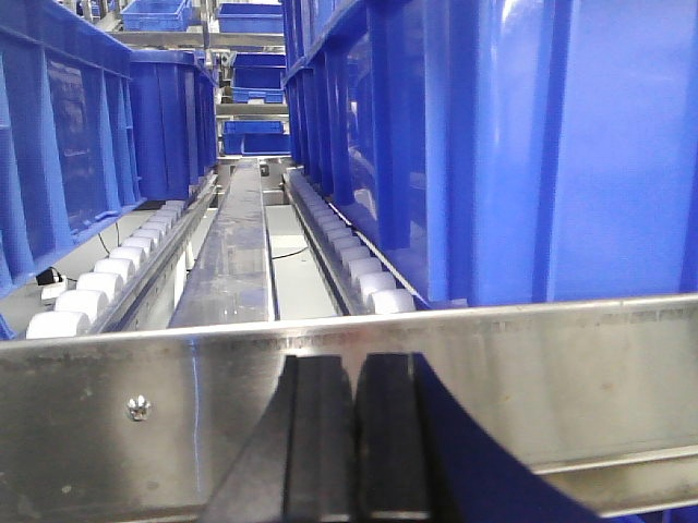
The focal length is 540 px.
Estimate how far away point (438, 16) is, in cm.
22.2
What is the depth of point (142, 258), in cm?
42.8
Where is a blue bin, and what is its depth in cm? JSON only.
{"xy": [166, 75], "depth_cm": 61.2}
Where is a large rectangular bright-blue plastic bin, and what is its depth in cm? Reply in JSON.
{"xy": [69, 179], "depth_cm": 37.8}
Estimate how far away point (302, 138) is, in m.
0.801
